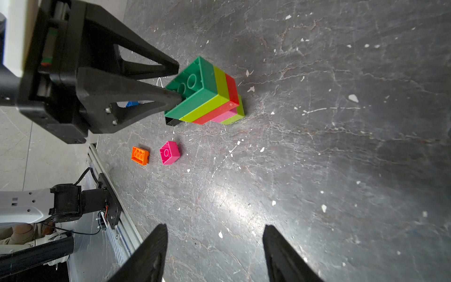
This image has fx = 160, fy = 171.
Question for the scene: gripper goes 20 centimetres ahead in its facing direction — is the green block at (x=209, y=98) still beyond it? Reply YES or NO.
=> NO
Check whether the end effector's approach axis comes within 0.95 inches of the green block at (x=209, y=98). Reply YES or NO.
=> NO
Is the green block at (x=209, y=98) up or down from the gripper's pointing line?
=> up
